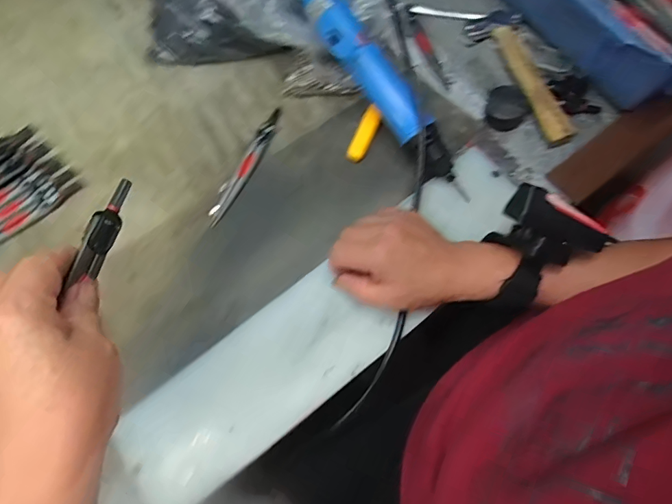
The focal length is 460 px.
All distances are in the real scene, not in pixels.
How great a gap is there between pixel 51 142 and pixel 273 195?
0.764ft

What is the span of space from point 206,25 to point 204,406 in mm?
353

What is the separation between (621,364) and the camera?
254 millimetres

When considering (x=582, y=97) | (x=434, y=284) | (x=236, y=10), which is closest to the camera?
(x=434, y=284)

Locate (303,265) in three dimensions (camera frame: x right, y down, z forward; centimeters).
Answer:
(-3.1, 1.3, 43.7)

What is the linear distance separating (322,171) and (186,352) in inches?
8.45

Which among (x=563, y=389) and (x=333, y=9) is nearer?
(x=563, y=389)

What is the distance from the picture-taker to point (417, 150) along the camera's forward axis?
0.415 metres

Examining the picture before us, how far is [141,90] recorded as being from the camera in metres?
0.487

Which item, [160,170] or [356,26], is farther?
[160,170]

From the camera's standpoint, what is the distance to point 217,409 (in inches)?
15.07

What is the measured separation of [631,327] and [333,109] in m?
0.333

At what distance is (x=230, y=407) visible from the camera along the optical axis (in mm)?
383

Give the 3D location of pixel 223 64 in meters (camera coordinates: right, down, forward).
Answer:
(-0.117, -0.196, 0.491)

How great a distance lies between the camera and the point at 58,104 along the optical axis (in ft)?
1.602

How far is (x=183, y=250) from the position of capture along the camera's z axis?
1.428ft

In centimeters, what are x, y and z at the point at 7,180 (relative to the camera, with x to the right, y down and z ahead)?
(-31.4, -6.9, 45.1)

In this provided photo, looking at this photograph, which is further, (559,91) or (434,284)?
(559,91)

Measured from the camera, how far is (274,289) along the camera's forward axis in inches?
17.44

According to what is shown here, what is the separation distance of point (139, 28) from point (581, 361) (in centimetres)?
53.5

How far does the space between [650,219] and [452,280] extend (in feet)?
2.302

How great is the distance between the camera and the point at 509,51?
1.513 feet

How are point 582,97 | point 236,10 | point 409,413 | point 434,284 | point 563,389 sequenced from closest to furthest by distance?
point 563,389
point 434,284
point 236,10
point 582,97
point 409,413
